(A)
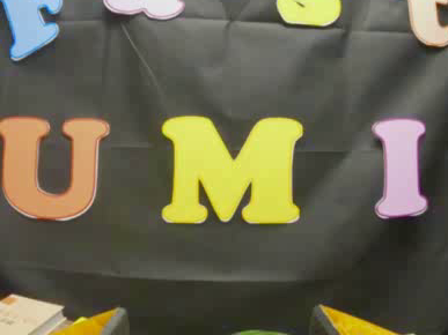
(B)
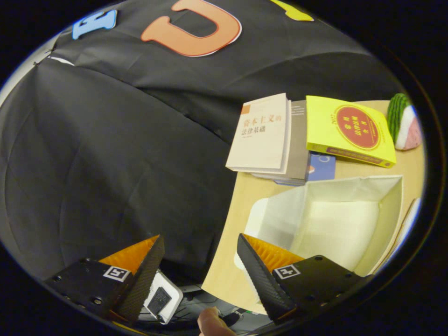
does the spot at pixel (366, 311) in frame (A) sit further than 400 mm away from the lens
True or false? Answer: true
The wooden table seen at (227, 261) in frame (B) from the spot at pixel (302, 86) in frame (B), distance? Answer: approximately 734 mm
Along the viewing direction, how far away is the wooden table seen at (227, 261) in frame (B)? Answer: approximately 405 mm
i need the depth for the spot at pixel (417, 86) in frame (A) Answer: approximately 946 mm
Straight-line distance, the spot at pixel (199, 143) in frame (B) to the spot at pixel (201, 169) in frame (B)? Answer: approximately 158 mm
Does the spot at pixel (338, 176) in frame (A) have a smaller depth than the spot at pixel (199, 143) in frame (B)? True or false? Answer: false
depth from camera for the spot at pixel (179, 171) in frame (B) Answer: approximately 686 mm
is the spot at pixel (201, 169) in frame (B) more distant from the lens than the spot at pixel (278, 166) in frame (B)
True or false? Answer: true
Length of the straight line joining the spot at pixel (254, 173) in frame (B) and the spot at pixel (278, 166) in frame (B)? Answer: approximately 115 mm
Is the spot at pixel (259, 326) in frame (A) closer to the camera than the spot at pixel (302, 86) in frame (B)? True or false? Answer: false
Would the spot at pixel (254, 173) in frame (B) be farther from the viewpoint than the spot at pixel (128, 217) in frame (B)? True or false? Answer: false
